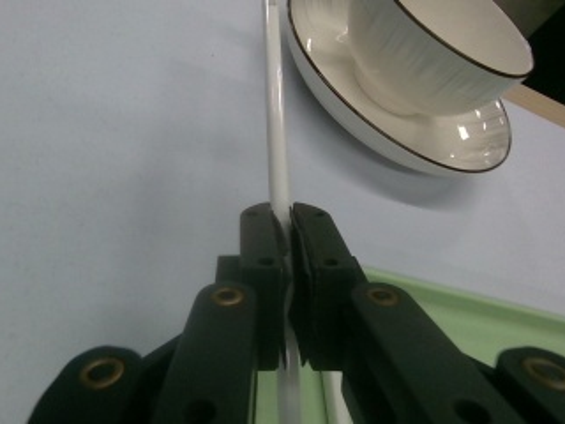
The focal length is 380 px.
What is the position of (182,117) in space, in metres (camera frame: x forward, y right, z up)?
(0.194, -0.052, 0.049)

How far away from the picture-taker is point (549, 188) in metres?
0.346

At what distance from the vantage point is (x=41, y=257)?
13.0cm

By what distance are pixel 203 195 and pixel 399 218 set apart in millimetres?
122

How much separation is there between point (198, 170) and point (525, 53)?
0.217 m

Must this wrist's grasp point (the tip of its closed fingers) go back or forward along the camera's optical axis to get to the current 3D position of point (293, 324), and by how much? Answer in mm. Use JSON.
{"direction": "back", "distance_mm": 26}

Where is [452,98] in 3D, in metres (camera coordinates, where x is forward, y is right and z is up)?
(0.225, 0.095, 0.064)

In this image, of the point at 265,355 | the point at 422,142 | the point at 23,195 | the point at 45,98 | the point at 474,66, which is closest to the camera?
the point at 265,355

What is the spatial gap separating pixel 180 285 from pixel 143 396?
0.325 ft

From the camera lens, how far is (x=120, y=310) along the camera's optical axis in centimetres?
13.4

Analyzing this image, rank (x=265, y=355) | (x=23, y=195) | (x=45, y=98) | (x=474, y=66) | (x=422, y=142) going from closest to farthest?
(x=265, y=355) → (x=23, y=195) → (x=45, y=98) → (x=474, y=66) → (x=422, y=142)

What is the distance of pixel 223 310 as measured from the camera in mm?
65

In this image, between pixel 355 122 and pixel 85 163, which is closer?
pixel 85 163

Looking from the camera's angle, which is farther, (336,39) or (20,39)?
(336,39)

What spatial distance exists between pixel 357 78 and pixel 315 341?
0.229m

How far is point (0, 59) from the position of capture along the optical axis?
6.29 inches

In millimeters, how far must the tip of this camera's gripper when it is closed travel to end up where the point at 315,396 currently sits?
70

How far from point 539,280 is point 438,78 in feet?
0.517

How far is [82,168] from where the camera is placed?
0.505 feet

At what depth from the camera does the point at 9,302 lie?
0.390ft

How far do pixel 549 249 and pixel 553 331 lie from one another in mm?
83

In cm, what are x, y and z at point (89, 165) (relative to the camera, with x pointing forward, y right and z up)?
(15.6, -8.3, 2.0)

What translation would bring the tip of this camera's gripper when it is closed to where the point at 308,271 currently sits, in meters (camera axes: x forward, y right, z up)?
(-0.035, 0.007, -0.004)

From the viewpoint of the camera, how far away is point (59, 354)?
119mm

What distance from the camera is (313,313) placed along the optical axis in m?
0.075

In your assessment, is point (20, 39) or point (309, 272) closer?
point (309, 272)

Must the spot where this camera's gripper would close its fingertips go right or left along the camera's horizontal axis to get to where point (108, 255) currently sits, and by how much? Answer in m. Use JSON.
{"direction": "left", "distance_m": 0.066}
